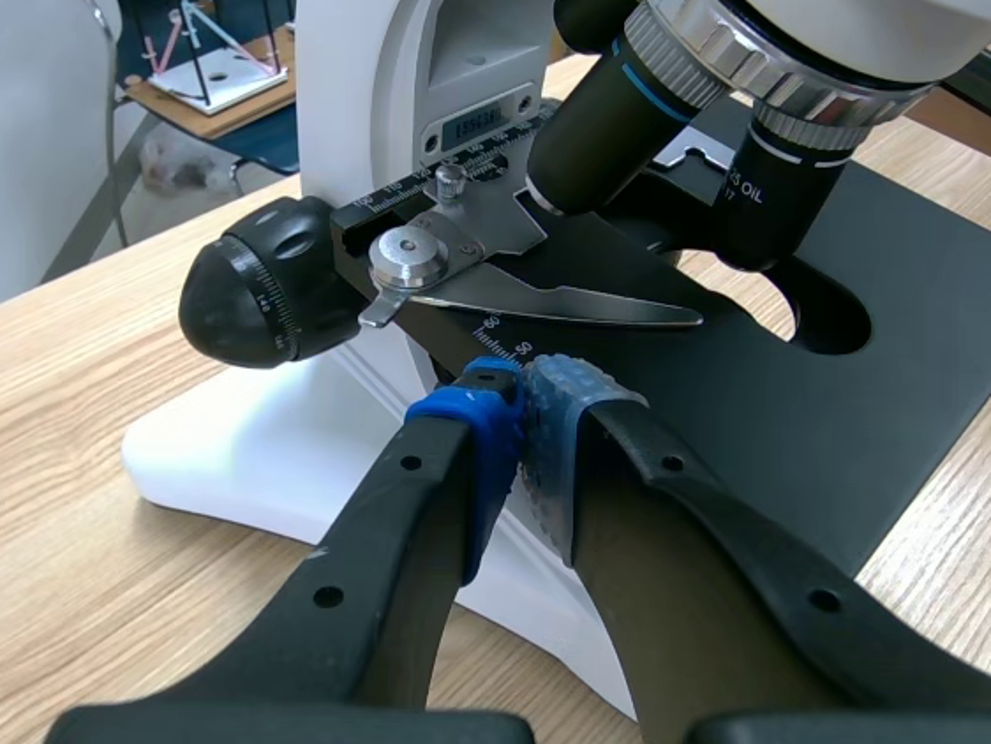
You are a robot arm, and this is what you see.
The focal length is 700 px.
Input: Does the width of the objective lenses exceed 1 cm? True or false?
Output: True.
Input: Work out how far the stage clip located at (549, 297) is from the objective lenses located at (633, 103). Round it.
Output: Roughly 4 cm.
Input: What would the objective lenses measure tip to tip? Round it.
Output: Roughly 4 cm.
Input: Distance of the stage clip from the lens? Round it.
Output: Roughly 16 cm.
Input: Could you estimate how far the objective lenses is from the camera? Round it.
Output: Roughly 13 cm.
